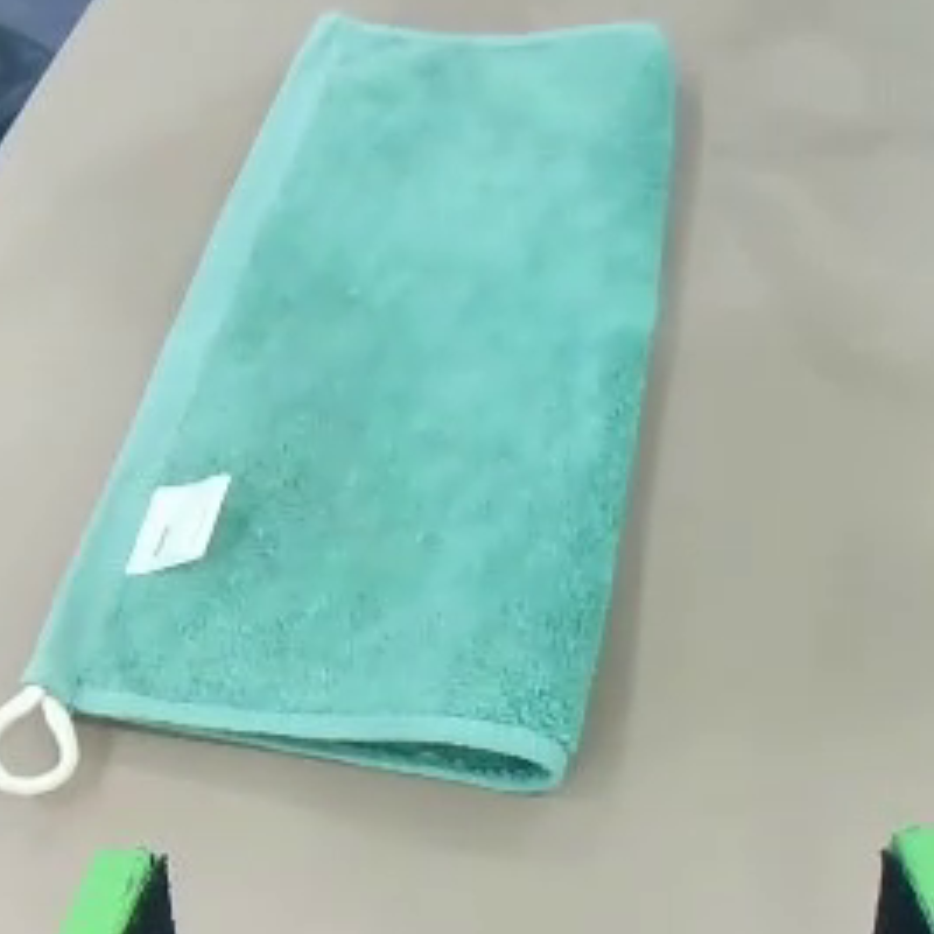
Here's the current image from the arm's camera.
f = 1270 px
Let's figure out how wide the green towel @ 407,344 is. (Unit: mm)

168 millimeters

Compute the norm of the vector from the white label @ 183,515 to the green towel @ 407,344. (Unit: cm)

10.0 centimeters

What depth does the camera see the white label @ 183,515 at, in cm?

39.3 centimeters

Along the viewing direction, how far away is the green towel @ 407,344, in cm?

43.6 centimeters

